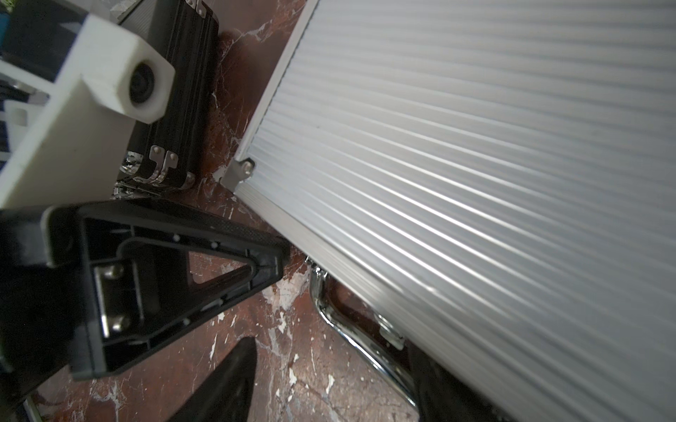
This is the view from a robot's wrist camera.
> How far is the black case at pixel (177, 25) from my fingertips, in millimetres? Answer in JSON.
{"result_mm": 311}
